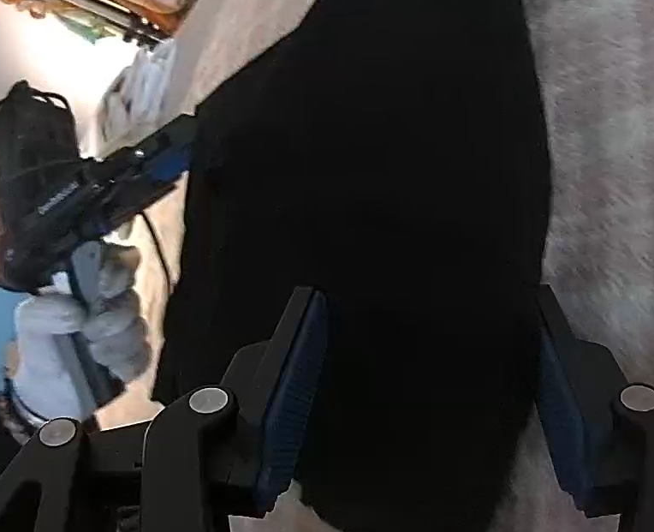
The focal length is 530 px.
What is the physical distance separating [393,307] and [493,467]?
51 mm

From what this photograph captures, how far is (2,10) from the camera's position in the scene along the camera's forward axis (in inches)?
29.88

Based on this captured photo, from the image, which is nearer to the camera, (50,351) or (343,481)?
(343,481)

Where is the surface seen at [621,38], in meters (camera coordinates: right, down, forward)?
(0.068, -0.051, 0.101)

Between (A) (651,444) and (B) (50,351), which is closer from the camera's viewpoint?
(A) (651,444)

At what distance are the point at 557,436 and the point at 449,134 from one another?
0.087 m

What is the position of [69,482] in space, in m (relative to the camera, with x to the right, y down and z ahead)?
(-0.038, 0.033, 0.066)

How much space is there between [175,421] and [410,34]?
13.3 cm

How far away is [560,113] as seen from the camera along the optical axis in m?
0.116

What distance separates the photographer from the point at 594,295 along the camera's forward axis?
102 mm

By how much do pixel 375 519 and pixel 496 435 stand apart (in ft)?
0.162

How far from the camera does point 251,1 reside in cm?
36.3

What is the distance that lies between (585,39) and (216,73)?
1.108 ft

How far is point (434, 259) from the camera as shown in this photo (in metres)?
0.137

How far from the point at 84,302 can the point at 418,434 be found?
24.2 centimetres

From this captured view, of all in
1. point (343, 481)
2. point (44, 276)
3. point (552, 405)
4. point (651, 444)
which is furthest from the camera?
point (44, 276)

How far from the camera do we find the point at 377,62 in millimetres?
166

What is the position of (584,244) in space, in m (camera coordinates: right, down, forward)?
(0.056, -0.003, 0.106)

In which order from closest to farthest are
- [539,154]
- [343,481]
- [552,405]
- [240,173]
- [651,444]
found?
[651,444] → [552,405] → [539,154] → [343,481] → [240,173]

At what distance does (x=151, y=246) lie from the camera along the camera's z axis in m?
0.467

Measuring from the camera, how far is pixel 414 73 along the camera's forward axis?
152mm

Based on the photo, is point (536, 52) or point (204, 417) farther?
point (536, 52)

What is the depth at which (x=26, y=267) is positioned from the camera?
0.271m
